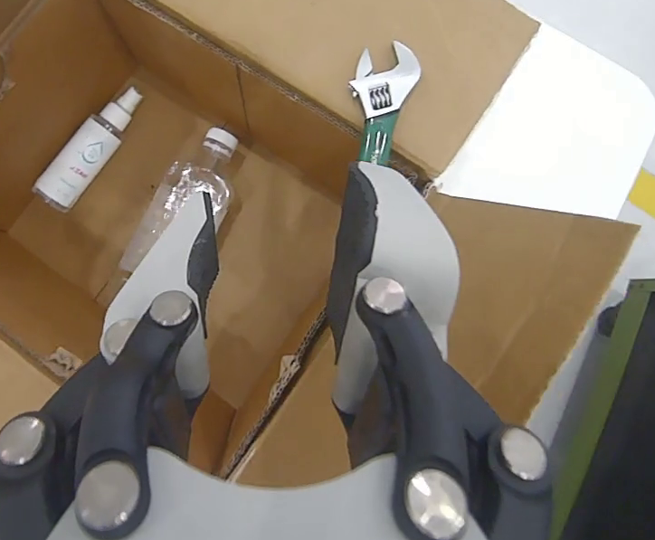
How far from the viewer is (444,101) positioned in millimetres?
265

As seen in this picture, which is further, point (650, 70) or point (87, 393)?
point (650, 70)

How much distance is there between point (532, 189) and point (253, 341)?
0.317 meters

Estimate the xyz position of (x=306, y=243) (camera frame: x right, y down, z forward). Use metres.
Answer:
(-0.024, -0.024, 0.424)

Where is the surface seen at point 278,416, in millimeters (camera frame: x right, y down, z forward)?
(-30, 83, 259)

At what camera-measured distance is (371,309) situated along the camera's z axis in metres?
0.087

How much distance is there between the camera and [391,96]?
25.7 centimetres

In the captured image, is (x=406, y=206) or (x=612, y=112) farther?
(x=612, y=112)

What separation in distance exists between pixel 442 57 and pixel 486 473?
0.254 meters

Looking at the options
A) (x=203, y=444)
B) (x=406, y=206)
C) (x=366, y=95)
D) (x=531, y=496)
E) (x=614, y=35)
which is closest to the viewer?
(x=531, y=496)

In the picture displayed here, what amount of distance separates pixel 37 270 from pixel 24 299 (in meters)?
0.081

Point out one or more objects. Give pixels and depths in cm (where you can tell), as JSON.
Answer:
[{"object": "white spray bottle", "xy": [89, 154], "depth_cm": 37.6}, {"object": "green-handled wrench", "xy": [385, 92], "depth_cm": 25.6}, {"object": "clear plastic bottle", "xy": [180, 202]}]

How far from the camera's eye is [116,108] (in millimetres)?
382

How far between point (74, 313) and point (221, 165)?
183 millimetres

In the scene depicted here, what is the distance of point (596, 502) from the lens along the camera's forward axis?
945 mm

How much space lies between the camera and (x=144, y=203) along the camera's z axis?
41.4 cm

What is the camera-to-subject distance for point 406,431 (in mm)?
72

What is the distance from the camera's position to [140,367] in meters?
0.076
